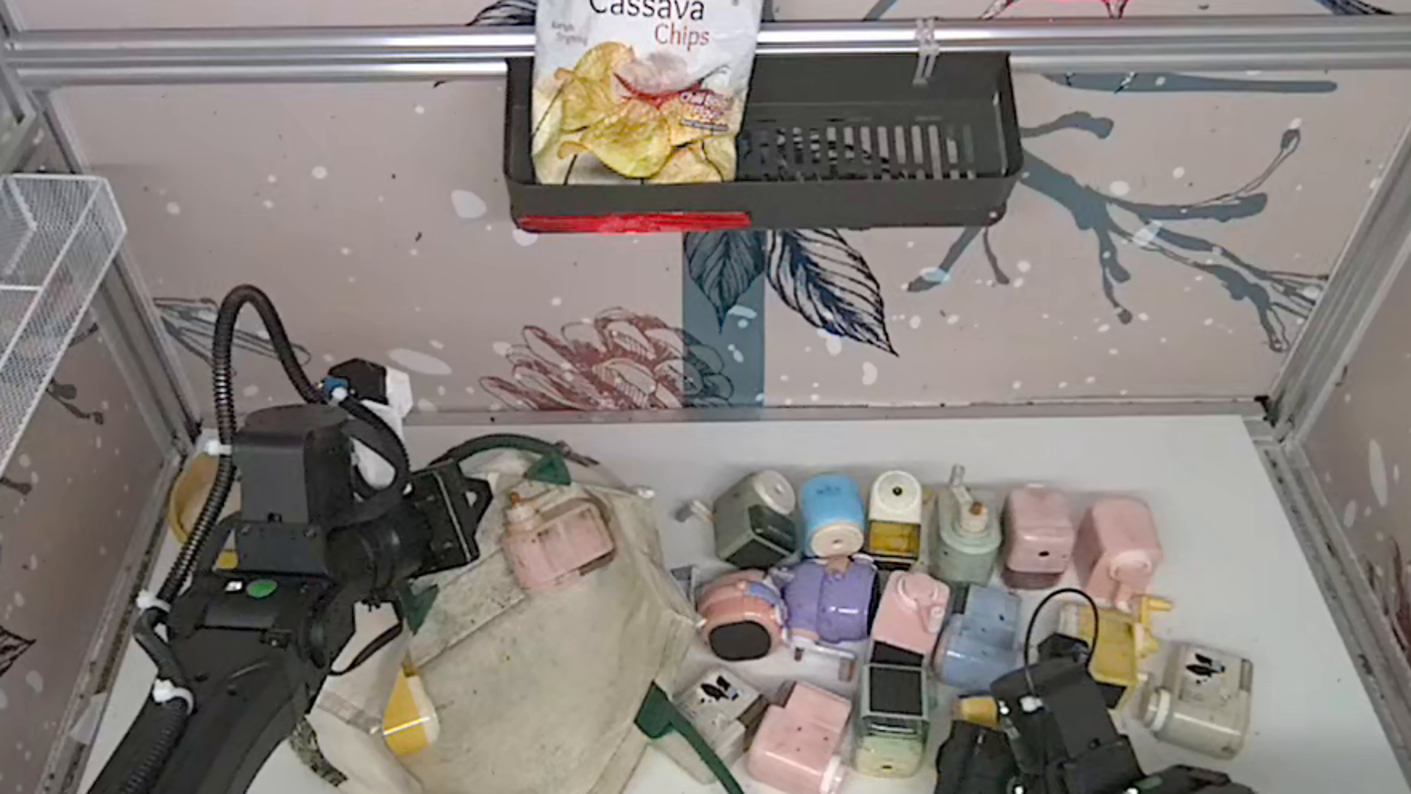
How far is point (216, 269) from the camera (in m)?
1.142
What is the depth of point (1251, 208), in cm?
109.5
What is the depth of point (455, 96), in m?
1.012
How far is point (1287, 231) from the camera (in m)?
1.105
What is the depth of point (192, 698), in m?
0.544
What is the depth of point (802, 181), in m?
1.076
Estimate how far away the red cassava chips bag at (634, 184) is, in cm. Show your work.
Edges: (533, 184), (735, 184)
Physical size ≈ 15.8 cm
Size in pixels = 735 − 533 = 202 px
Focal length ≈ 1160 px
Depth = focal length × physical size / size in pixels = 1160 × 15.8 / 202 = 90.7 cm
